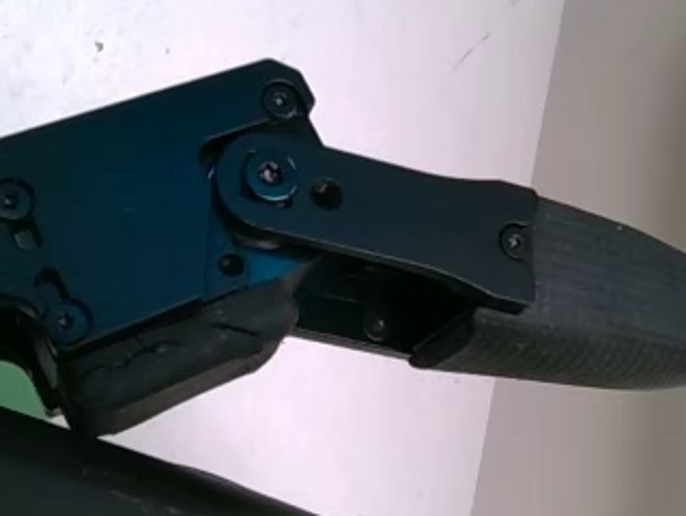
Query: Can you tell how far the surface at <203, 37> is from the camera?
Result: 0.330 m
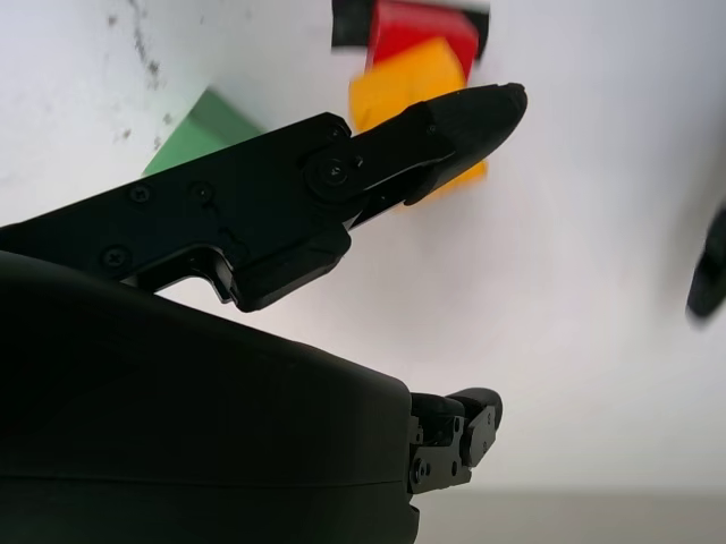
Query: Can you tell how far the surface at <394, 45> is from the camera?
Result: 0.205 m
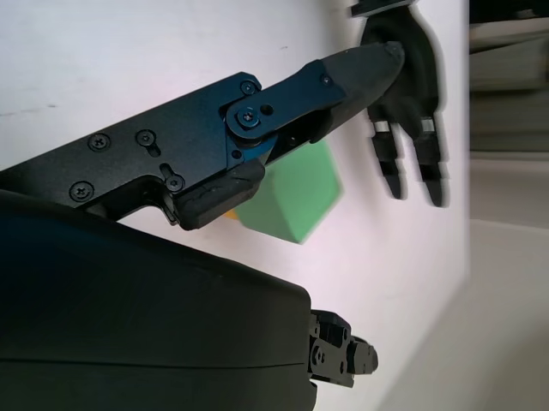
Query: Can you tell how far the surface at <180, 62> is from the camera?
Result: 0.273 m
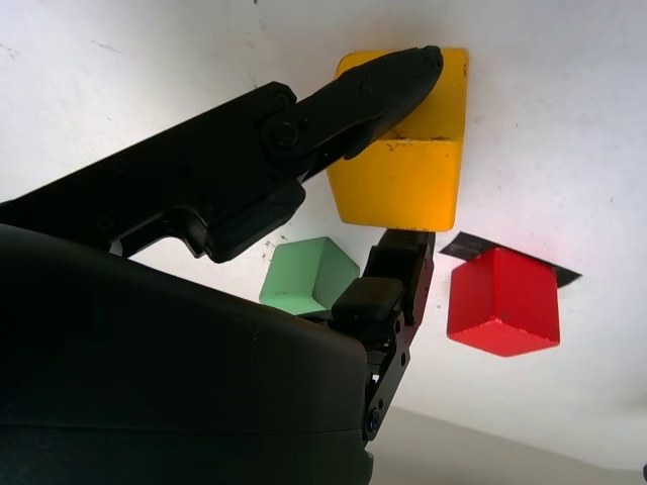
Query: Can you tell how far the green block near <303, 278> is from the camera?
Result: 0.265 m
